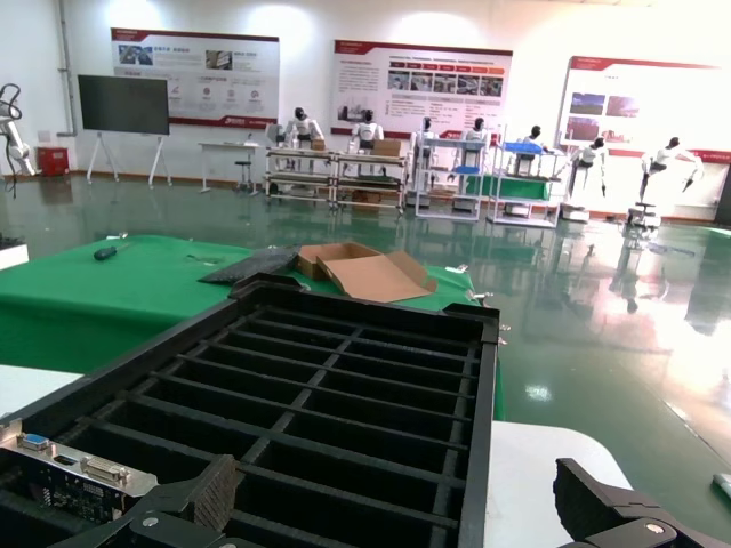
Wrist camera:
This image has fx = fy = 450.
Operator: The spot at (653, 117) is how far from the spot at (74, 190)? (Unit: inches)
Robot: 325.3 in
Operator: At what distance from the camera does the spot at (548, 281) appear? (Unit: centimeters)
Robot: 391.3 cm
